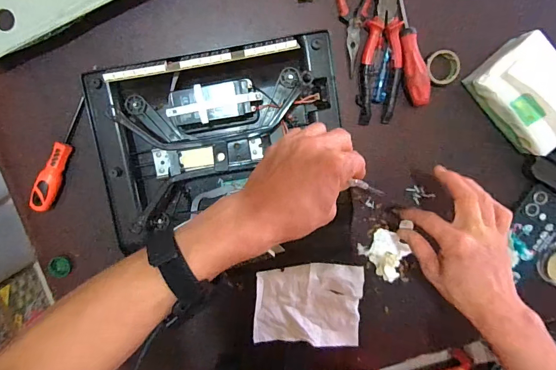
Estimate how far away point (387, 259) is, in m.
0.545
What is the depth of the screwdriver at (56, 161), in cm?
52.9
